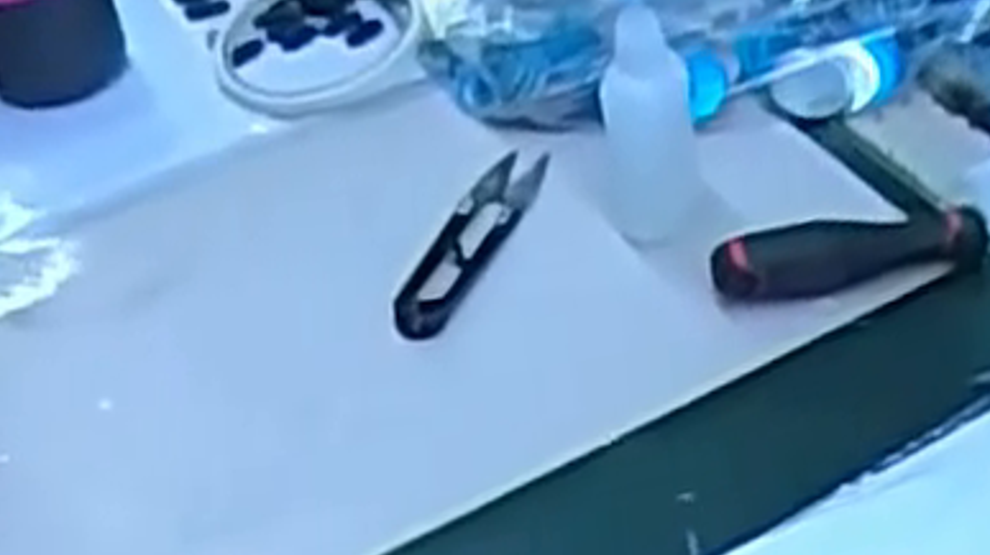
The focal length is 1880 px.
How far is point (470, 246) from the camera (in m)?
0.648
